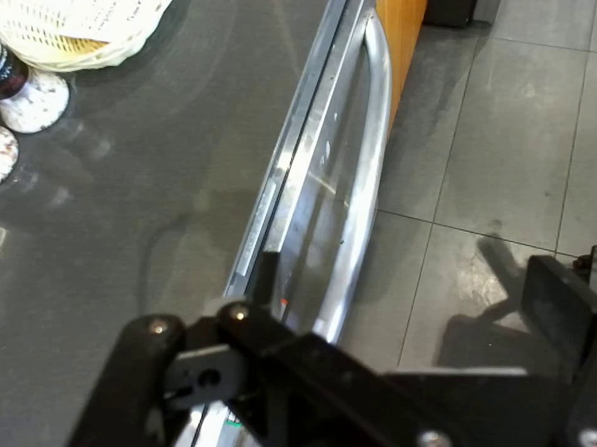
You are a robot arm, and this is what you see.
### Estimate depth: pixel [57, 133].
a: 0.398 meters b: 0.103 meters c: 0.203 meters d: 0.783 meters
a

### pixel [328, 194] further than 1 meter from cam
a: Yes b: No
b

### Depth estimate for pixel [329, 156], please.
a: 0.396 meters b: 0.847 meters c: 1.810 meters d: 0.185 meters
a

